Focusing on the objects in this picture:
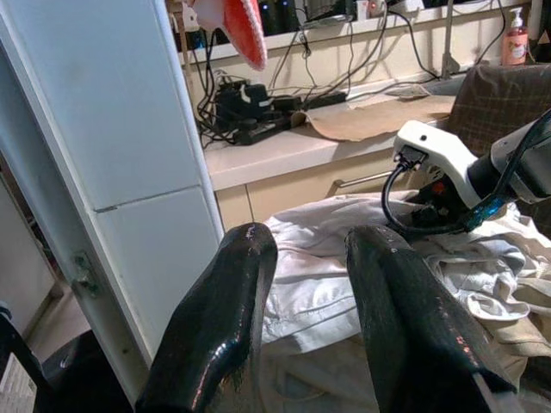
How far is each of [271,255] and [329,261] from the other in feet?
0.956

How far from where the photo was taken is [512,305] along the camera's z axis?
33.7 cm

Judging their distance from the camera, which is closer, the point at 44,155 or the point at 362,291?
the point at 362,291

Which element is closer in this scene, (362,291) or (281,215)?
(362,291)

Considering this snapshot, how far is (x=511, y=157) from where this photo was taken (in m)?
0.274

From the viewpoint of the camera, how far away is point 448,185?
0.324m

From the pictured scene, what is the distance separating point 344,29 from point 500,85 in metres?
0.516

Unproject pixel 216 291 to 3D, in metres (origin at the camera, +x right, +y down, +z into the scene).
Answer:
(-0.012, 0.016, 0.066)

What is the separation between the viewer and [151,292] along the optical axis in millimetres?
424

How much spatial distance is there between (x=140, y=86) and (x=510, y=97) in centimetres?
58.1

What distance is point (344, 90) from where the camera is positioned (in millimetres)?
1032

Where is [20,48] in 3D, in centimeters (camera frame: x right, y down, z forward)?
(-22.0, -13.4, 29.7)

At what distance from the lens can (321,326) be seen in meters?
0.313

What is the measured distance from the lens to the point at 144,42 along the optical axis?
330mm

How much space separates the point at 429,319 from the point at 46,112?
0.368 metres

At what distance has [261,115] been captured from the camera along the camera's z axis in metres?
0.862

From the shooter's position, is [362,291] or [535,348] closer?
[362,291]

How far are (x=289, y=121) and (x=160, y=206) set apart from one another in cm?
52.3

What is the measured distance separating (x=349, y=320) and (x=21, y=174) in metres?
0.336

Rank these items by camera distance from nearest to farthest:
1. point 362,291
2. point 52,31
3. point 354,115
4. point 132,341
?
point 362,291, point 52,31, point 132,341, point 354,115

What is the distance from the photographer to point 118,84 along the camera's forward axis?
13.19 inches

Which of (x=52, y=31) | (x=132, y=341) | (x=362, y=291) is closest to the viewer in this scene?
(x=362, y=291)

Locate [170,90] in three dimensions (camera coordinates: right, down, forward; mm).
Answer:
(-109, -117, 353)
